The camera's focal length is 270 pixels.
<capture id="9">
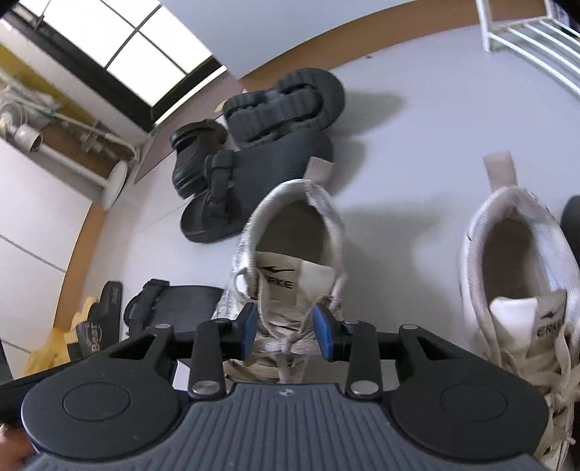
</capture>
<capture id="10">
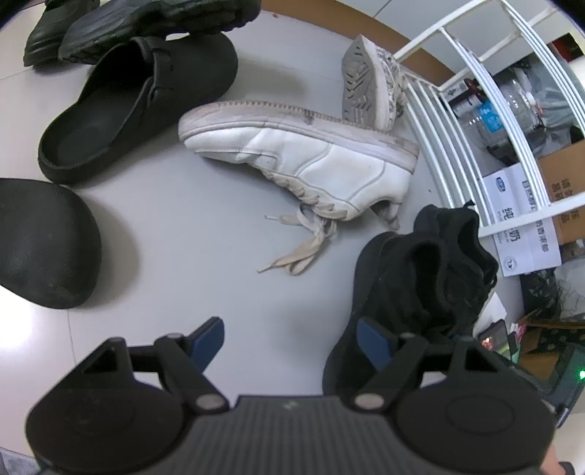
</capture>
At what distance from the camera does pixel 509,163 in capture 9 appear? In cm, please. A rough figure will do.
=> 12 cm
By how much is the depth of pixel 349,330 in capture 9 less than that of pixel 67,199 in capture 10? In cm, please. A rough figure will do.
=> 8 cm
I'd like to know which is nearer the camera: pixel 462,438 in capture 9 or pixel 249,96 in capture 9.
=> Pixel 462,438 in capture 9
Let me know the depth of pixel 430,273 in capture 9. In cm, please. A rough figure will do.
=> 24 cm
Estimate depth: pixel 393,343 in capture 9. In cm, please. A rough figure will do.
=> 9 cm
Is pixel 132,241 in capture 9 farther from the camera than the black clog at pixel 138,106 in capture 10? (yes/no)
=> Yes
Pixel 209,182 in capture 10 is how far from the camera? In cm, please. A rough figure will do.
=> 29 cm
